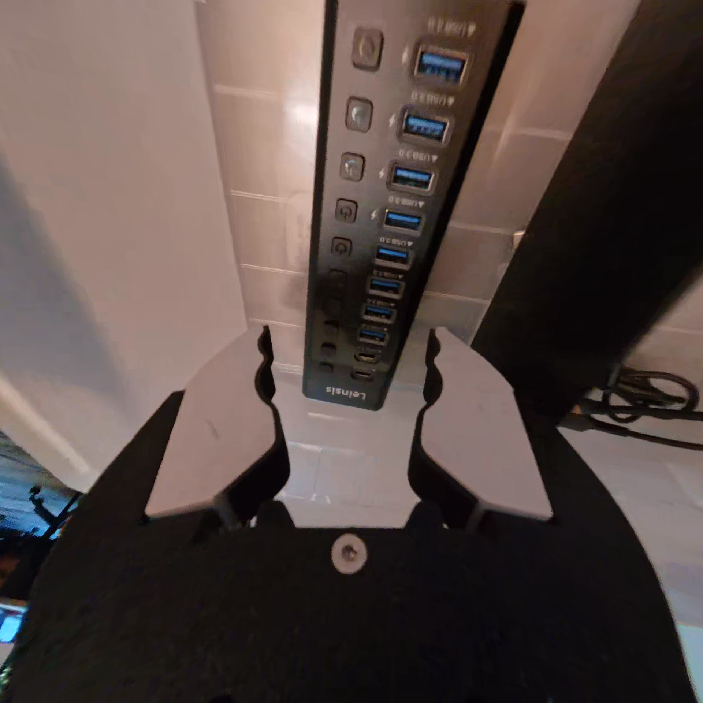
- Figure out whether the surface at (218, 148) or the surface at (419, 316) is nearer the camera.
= surface at (218, 148)
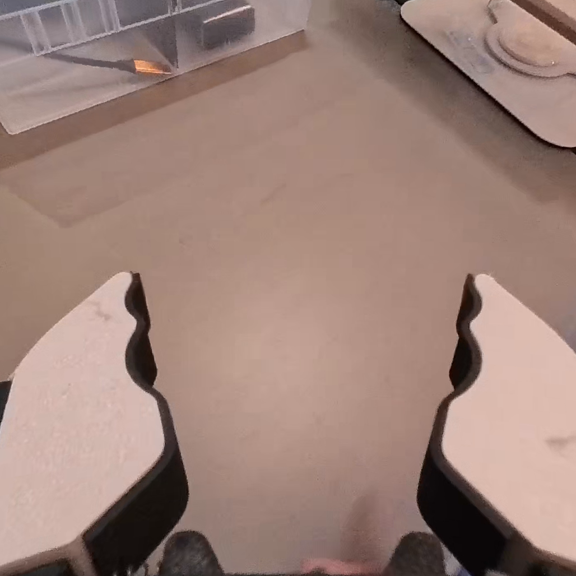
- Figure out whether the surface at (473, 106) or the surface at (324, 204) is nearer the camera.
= surface at (324, 204)
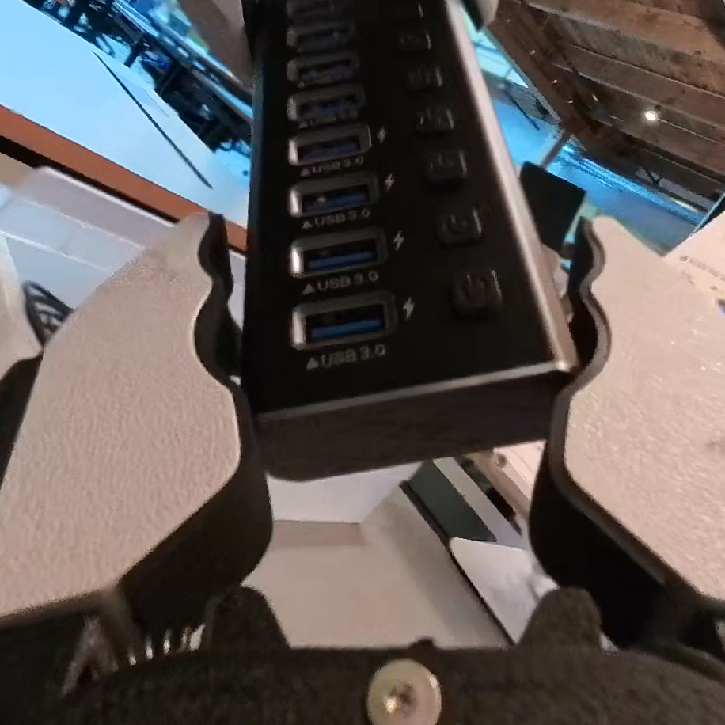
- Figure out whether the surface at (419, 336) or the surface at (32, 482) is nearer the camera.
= surface at (32, 482)
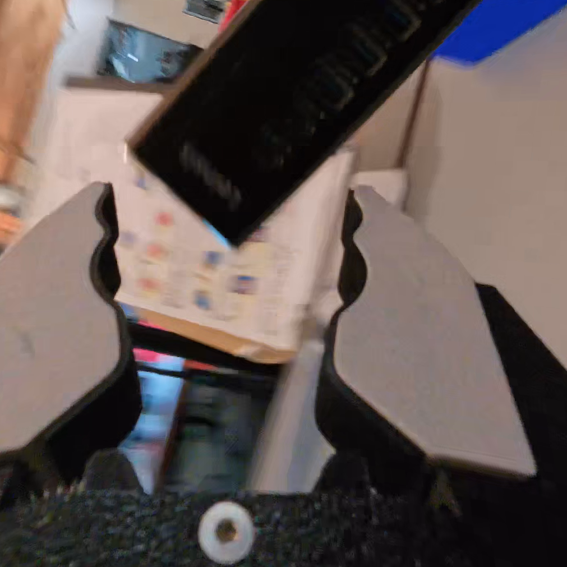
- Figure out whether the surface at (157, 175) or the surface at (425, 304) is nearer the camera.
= surface at (425, 304)
